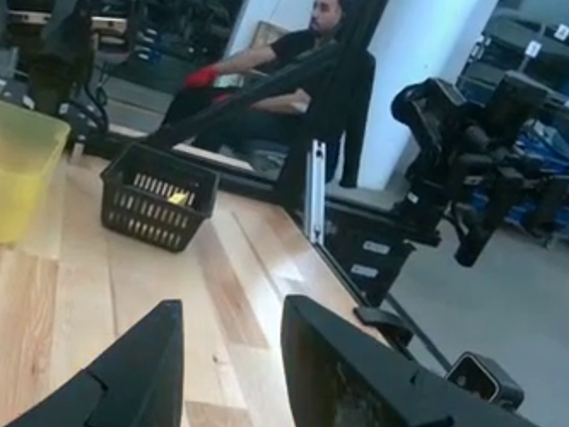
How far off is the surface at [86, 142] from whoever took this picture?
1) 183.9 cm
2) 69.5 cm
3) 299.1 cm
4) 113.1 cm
2
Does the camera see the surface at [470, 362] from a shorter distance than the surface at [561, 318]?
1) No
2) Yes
2
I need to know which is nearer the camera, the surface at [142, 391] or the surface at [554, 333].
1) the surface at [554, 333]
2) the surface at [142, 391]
2
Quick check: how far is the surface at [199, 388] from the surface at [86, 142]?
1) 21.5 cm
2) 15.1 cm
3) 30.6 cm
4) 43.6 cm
4
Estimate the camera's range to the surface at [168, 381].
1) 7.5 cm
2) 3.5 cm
1
